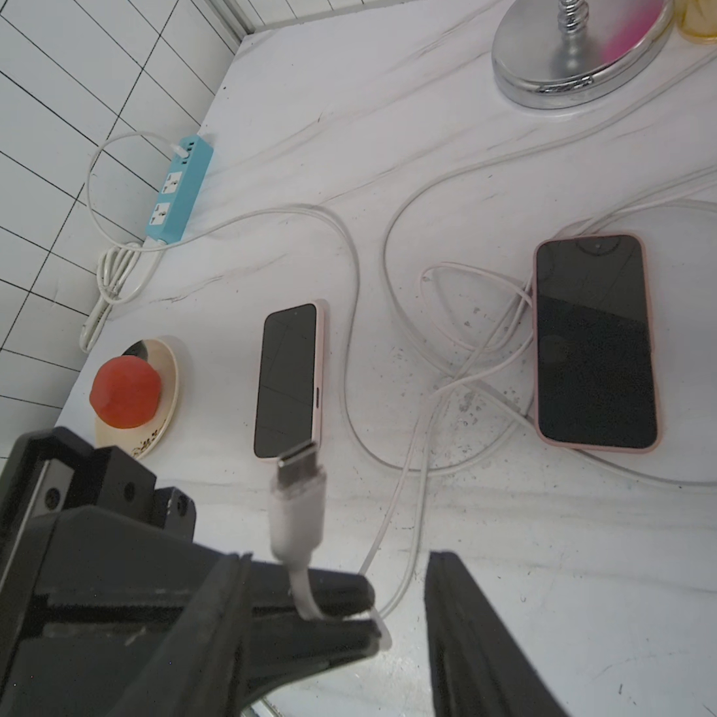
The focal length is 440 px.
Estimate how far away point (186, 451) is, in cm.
49.6
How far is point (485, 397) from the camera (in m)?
0.350
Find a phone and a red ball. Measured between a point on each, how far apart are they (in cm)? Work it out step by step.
Phone: pixel (593, 320), depth ≈ 31.7 cm
Red ball: pixel (127, 388), depth ≈ 50.8 cm
Offset in the image plane ≈ 43.4 cm
Depth offset = 50.8 - 31.7 = 19.1 cm
Distance = √(offset in the image plane² + depth offset²) = √(43.4² + 19.1²) = 47.4 cm
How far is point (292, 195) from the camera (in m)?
0.554
